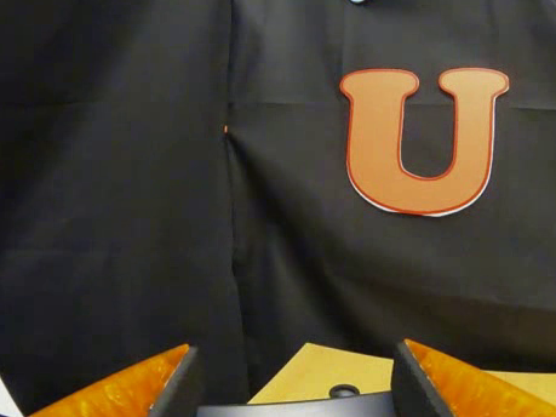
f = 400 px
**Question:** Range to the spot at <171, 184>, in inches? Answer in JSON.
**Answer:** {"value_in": 32.2}

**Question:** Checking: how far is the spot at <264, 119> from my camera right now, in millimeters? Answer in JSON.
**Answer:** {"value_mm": 786}

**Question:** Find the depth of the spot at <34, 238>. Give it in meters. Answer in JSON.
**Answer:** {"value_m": 0.695}

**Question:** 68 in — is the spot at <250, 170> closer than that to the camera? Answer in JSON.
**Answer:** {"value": true}

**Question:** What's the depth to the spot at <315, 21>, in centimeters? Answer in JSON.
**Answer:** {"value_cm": 71.2}

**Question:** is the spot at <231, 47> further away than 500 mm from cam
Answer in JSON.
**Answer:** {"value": true}

